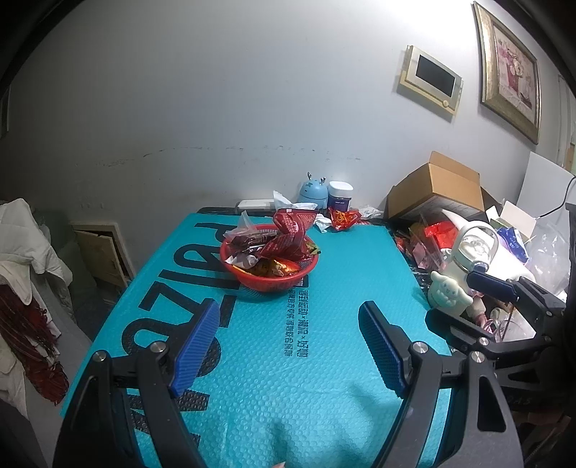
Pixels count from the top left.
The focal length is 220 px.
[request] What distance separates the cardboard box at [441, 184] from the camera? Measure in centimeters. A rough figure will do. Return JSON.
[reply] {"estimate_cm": 44}
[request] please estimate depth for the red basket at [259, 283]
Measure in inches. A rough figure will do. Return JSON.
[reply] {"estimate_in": 14}
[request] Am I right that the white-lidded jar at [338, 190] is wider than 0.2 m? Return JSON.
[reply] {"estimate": false}
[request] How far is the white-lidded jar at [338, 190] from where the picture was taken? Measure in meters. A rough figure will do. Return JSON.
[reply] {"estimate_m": 0.61}
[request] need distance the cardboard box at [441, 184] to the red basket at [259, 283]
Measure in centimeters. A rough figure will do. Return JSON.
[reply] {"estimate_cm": 49}
